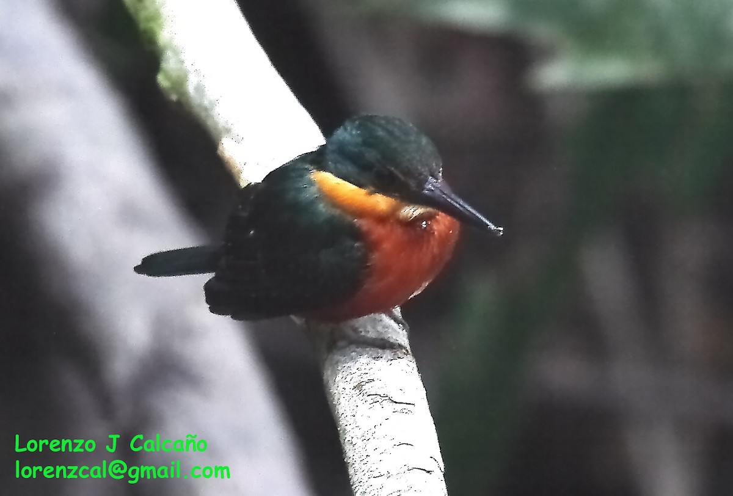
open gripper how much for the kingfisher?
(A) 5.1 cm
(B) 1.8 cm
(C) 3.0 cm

A

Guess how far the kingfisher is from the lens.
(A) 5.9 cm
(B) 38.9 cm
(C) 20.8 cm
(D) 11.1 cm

B

